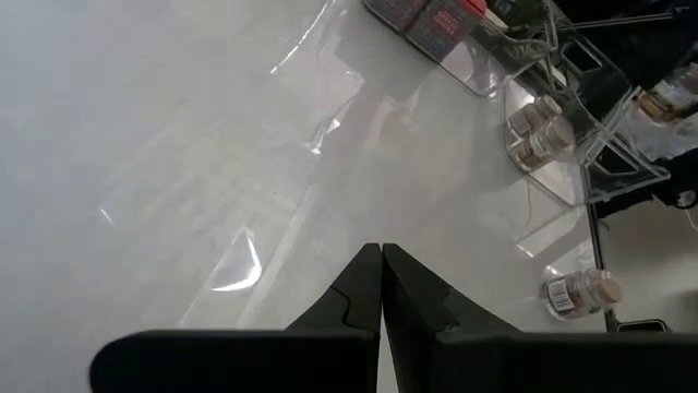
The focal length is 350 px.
[INFO] grip width for the small jar at (582, 293): 1.5 inches.
[INFO] the small jar at (582, 293) camera depth: 13.1 inches.
